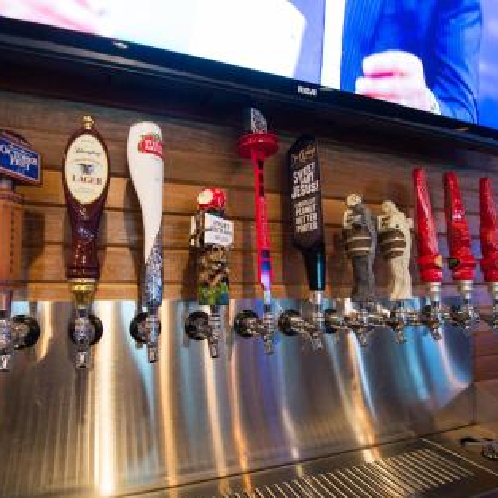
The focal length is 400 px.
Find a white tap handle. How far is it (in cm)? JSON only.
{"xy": [148, 201], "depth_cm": 64.5}
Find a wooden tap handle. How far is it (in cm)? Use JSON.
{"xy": [85, 199], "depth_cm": 59.9}
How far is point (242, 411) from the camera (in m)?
0.771
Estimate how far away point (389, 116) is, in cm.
86.7
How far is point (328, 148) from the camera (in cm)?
94.1
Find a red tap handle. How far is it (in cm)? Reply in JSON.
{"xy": [263, 231], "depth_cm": 72.8}
